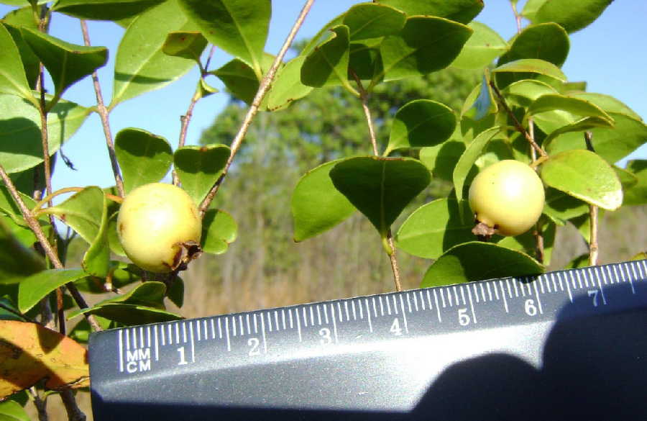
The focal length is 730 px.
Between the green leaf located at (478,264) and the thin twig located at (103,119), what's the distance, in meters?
Around 0.068 meters, point to point.
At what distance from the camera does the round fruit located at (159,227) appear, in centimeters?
Approximately 10.2 centimeters.
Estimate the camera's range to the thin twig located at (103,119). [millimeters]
It's about 127 millimeters away.
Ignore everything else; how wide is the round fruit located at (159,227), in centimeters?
It's about 1.2 centimeters across.
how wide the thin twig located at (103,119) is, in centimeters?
I'd estimate 0.1 centimeters.
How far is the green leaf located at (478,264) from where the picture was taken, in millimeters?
Maybe 108 millimeters.
